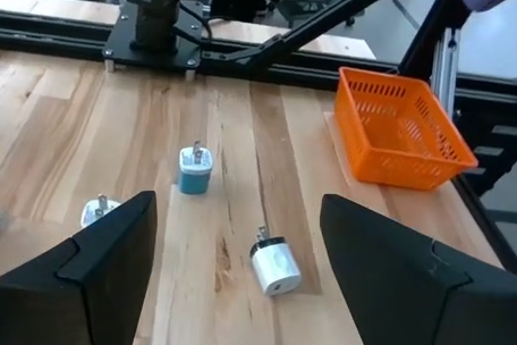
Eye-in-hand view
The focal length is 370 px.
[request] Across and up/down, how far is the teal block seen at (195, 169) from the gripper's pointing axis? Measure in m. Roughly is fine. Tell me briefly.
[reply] Move 0.02 metres to the left and 0.07 metres down.
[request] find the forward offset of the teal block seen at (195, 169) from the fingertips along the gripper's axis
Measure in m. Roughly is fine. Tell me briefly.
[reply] That'd be 0.21 metres.
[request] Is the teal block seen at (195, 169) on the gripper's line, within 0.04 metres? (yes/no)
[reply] no
